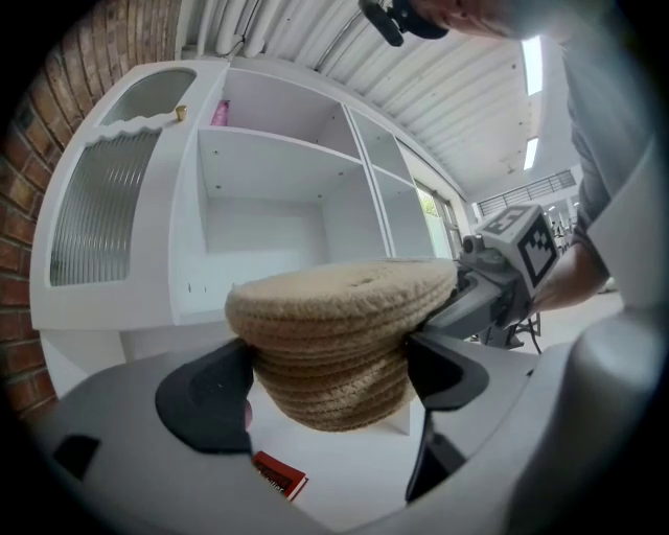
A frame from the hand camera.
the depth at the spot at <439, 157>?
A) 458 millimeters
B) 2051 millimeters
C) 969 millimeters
B
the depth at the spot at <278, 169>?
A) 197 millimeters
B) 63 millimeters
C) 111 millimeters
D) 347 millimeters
D
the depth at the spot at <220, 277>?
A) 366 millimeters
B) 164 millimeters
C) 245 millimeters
A
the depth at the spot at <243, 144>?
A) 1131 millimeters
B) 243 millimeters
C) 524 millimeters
B
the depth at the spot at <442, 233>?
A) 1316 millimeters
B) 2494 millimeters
B
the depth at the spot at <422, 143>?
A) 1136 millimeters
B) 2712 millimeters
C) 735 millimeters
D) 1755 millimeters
D
